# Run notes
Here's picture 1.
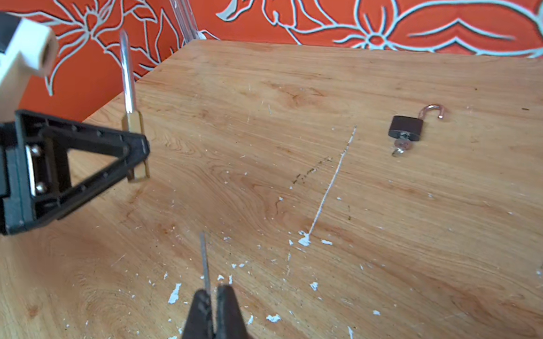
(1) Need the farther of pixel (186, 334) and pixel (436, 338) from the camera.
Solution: pixel (436, 338)
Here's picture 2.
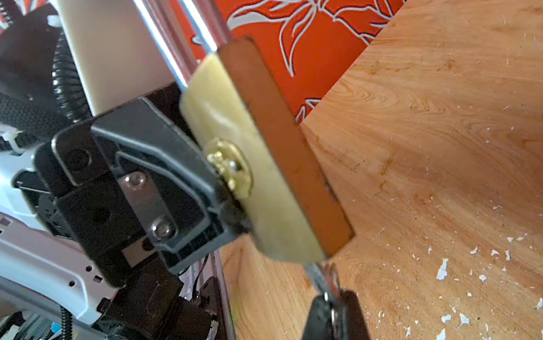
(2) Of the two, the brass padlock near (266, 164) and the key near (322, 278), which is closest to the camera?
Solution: the brass padlock
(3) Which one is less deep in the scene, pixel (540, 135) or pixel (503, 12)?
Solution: pixel (540, 135)
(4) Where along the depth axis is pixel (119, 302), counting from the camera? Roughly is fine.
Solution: ~44 centimetres
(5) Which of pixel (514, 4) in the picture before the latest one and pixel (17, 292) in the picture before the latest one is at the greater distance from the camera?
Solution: pixel (514, 4) in the picture before the latest one
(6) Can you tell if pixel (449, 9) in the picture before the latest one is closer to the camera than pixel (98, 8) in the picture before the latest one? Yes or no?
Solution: yes
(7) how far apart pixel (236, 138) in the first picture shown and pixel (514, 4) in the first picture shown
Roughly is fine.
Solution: ~40 centimetres
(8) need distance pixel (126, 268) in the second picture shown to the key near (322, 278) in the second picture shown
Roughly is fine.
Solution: ~11 centimetres
